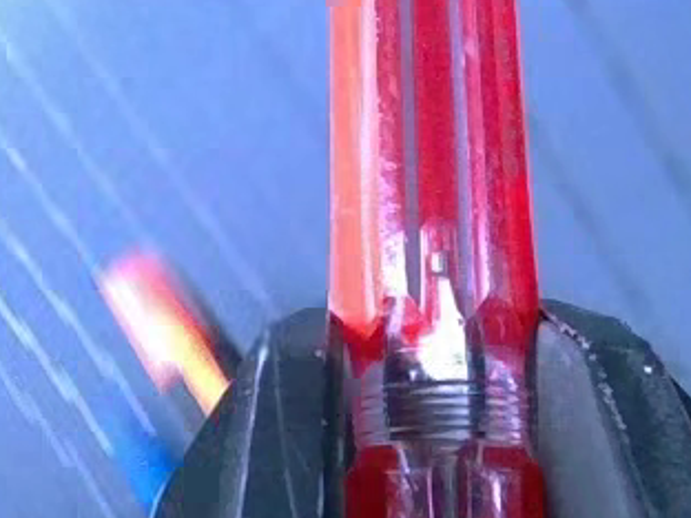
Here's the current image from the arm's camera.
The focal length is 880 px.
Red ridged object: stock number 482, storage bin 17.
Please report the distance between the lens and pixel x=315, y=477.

Depth: 7.0 centimetres.

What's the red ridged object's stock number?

Stock number 482

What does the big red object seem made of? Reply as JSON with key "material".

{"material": "translucent plastic"}

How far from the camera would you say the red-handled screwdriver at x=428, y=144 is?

9.8 centimetres.

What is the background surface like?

It is a bluish surface with pale diagonal streaks on the left.

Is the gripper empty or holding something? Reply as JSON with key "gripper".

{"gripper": "holding something"}

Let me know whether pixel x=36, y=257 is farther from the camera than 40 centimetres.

Nope.

